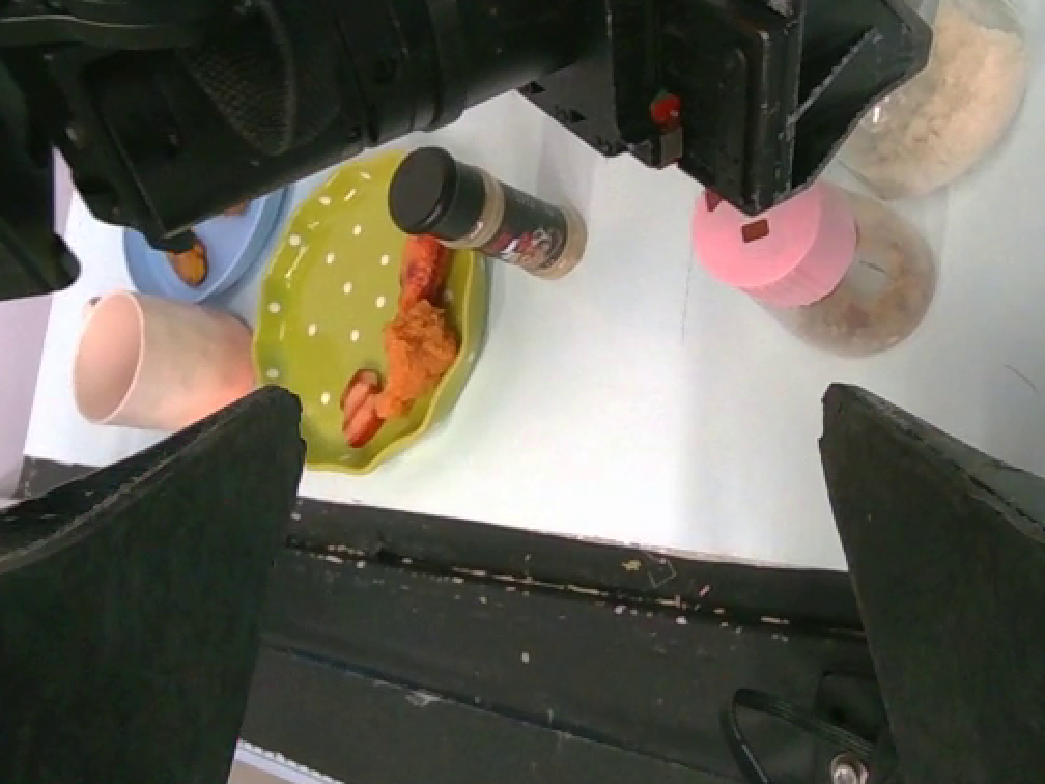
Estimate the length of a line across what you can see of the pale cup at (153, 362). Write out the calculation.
Real size ≈ 12.0 cm
Edge pixels: (76, 353), (255, 374)
Size in pixels = √((255 − 76)² + (374 − 353)²) = 180 px
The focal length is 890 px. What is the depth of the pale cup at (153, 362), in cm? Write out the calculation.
Distance = focal length × real size ÷ size in pixels = 890 × 12.0 ÷ 180 = 59.3 cm
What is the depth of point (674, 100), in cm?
22.2
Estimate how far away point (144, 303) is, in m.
0.567
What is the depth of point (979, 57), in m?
0.328
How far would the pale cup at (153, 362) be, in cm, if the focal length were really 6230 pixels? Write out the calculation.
Distance = focal length × real size ÷ size in pixels = 6230 × 12.0 ÷ 180 = 415.3 cm
